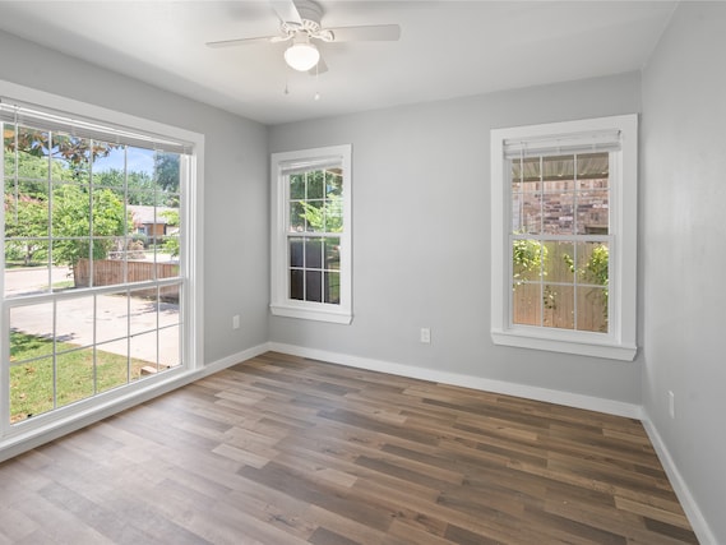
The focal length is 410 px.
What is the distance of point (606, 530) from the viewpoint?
74.7 inches

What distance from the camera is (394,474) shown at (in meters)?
2.30

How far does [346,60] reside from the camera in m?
2.80

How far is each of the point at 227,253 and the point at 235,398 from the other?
4.78ft

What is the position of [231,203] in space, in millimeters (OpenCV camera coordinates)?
(-1313, -687, 4045)

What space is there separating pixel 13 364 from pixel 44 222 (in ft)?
2.98

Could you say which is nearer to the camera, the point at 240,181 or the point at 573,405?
the point at 573,405

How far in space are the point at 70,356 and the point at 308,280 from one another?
227cm

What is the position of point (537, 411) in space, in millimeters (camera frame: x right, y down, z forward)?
(1321, 1054, 3171)

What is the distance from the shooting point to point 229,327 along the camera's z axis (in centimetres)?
409

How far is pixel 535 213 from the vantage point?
342 centimetres

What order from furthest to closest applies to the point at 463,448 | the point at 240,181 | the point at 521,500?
the point at 240,181
the point at 463,448
the point at 521,500

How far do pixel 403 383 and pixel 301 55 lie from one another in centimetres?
273

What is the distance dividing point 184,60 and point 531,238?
2925mm

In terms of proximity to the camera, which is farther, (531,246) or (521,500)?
(531,246)

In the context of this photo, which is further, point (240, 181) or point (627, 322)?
point (240, 181)

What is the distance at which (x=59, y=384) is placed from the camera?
2745 mm

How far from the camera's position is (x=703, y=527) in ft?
5.94

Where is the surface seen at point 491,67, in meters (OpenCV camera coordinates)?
(0.90, -1.44, 2.92)

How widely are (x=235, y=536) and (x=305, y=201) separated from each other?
10.7 feet

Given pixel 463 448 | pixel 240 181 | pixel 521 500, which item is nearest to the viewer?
pixel 521 500

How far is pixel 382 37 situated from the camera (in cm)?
211

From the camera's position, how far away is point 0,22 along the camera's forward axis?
2231mm
